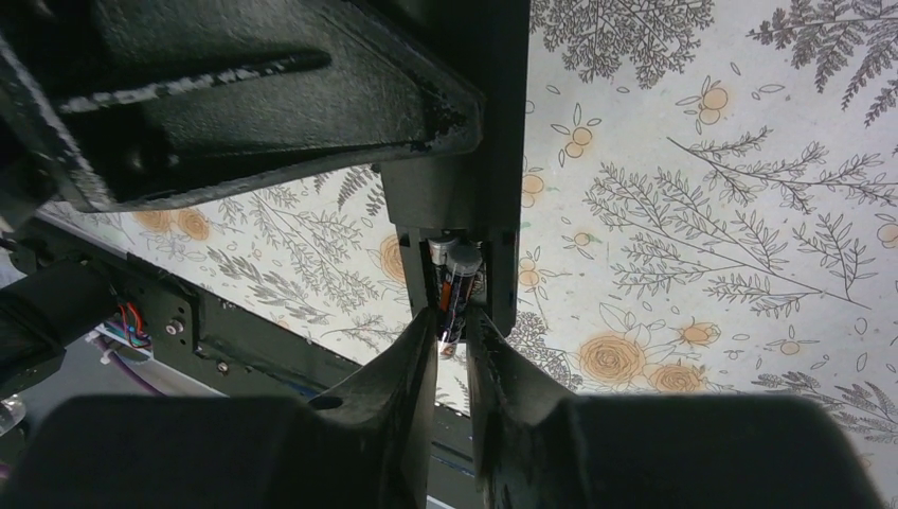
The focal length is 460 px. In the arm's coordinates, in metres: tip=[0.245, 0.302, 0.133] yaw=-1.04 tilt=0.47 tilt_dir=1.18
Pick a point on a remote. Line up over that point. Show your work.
Remote: pixel (450, 202)
Spot straight below the gripper: (450, 315)
Offset right in the image ~ 0.003 m
Offset up in the image ~ 0.043 m
Image right, in the arm's axes = (cos(yaw), sin(yaw)) = (cos(-1.04), sin(-1.04)) = (0.506, -0.862)
Image up, in the arm's axes = (-sin(yaw), cos(yaw)) = (0.862, 0.506)
Move = offset right * image right + offset up * image up = 0.003 * (0.506, -0.862) + 0.043 * (0.862, 0.506) = (0.039, 0.019) m
New position = tip + move = (0.245, 0.302) + (0.039, 0.019) = (0.284, 0.321) m
Distance to move = sqrt(0.039**2 + 0.019**2) = 0.043 m
Lined up to begin with (within 0.02 m)? 0.043 >= 0.02, so no
